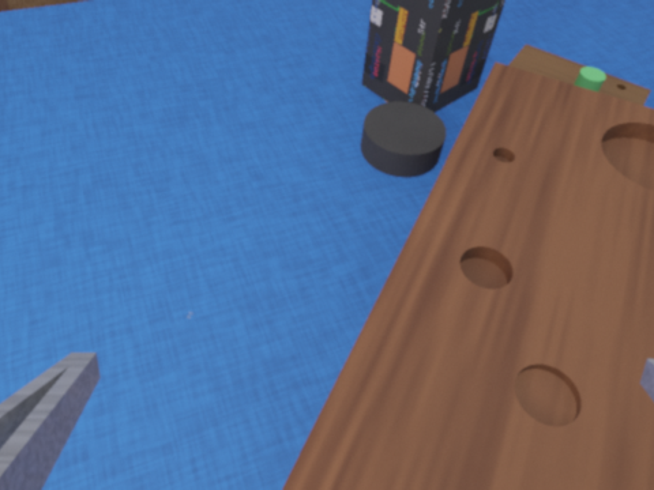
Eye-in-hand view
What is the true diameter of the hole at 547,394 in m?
0.02m

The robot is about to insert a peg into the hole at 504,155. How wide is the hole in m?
0.01m

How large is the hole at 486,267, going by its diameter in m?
0.02m

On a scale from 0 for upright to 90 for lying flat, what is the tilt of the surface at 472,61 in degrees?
0°

